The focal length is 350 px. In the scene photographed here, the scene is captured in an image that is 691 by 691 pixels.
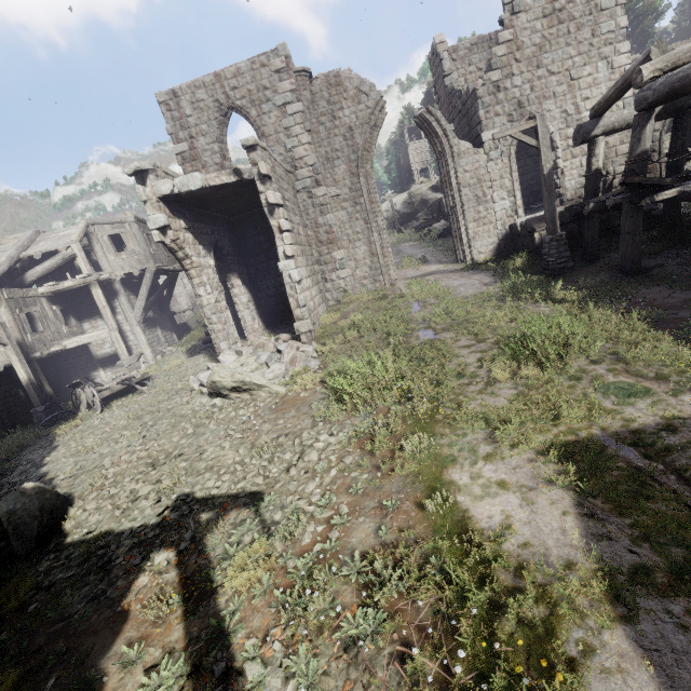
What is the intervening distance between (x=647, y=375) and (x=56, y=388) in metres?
24.6

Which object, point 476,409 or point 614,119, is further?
point 614,119

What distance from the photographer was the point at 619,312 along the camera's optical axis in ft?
25.2

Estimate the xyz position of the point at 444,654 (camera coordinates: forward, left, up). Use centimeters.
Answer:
(282, -81, -253)

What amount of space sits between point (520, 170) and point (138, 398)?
2270 centimetres

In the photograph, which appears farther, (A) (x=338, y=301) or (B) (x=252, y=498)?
(A) (x=338, y=301)

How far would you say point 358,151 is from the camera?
591 inches

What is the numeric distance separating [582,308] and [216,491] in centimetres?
836

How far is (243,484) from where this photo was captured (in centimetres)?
572

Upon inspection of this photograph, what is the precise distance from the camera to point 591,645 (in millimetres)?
2543

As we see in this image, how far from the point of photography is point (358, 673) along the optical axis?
2.89 meters

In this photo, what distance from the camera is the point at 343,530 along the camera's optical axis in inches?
169

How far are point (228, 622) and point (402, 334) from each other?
7.61 metres

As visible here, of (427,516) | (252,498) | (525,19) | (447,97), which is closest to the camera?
(427,516)

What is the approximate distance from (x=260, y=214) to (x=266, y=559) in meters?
14.7

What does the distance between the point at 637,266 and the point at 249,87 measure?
1564 cm

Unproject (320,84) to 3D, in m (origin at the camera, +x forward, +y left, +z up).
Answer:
(14.67, 1.08, 11.07)

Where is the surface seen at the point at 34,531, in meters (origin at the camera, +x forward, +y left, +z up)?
(5.86, 5.28, -3.16)

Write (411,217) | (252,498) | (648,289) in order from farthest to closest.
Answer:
(411,217) → (648,289) → (252,498)

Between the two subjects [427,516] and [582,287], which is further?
[582,287]

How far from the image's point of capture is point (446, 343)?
8102 mm

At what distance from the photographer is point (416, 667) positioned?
9.16 ft

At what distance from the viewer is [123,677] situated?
339 centimetres
